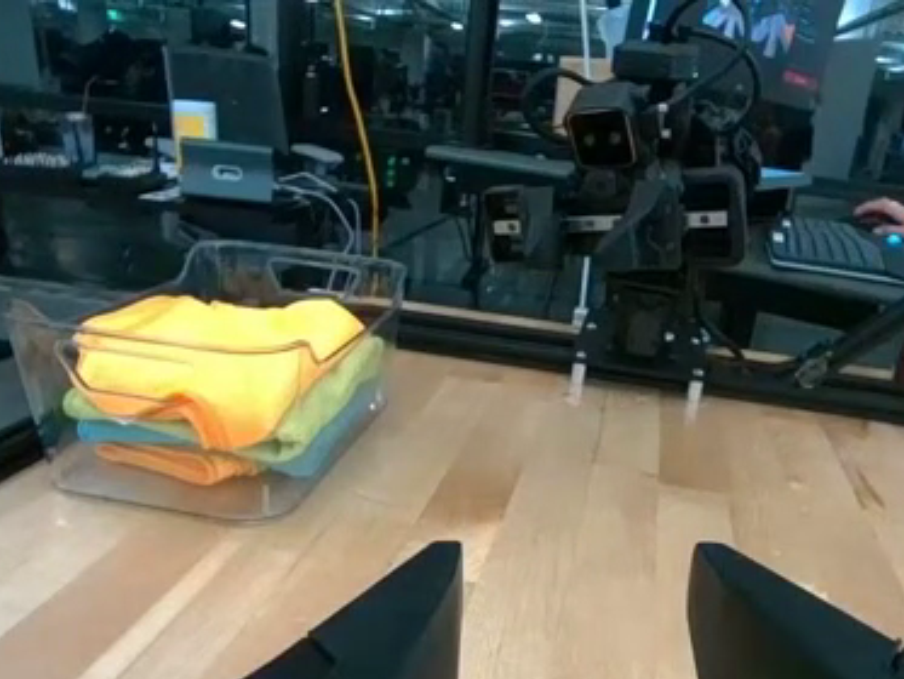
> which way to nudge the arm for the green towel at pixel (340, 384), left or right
Left.
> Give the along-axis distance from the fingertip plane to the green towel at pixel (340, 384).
395 millimeters.
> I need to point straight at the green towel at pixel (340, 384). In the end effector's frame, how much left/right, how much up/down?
Left by 122 millimeters; down by 81 millimeters.
